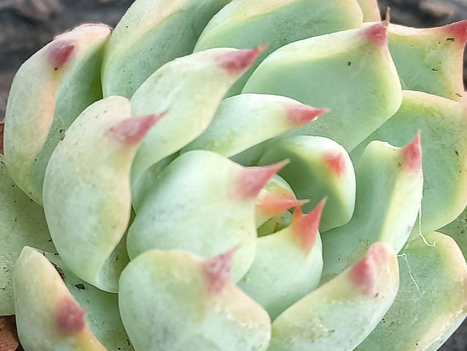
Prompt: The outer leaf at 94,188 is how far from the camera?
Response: 10.6 cm

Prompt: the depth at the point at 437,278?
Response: 12.1 cm

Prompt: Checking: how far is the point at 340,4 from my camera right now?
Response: 12.3 cm

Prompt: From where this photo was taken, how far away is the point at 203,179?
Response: 10.9 cm

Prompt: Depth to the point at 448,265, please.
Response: 12.0 cm

